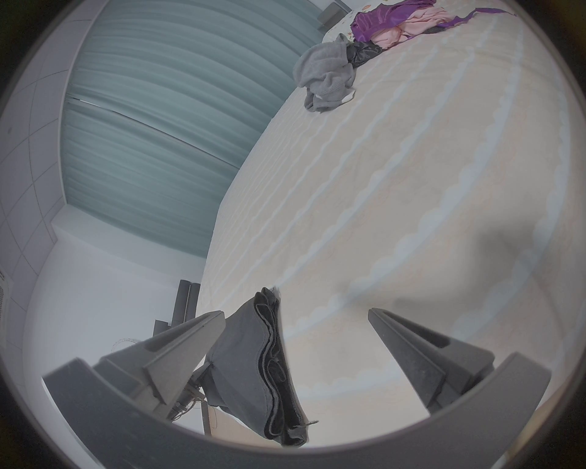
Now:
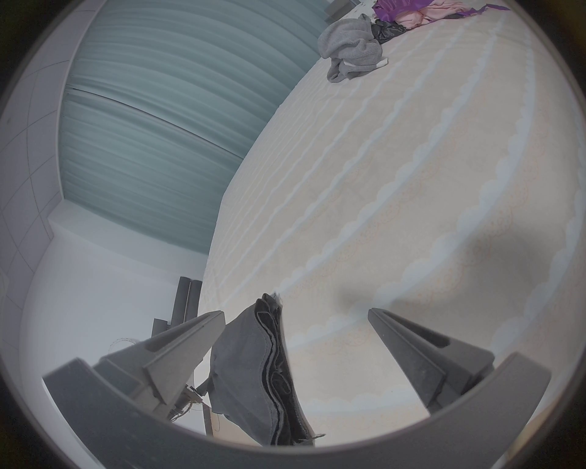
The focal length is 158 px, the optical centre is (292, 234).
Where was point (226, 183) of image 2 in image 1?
[224, 191]
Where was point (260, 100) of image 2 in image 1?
[254, 112]
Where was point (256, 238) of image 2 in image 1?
[238, 260]
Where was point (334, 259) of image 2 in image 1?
[278, 293]
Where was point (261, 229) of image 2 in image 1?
[242, 253]
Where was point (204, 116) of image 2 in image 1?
[201, 128]
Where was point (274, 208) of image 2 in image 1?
[251, 237]
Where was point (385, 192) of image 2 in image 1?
[311, 249]
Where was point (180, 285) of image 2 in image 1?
[180, 288]
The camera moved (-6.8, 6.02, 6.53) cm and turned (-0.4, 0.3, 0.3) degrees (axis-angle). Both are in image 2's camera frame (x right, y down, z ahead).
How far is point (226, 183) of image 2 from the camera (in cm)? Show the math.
In image 1: (224, 191)
Lens distortion: small
With the camera's turn undone = (224, 191) rotated by (0.4, -0.3, -0.3) degrees = (223, 190)
Shift in y = 190 - 183 = 7 px, too small to triangulate
Depth ≈ 159.9 cm
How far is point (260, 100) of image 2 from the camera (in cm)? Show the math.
In image 1: (254, 112)
Lens distortion: too large to triangulate
Depth ≈ 109.4 cm
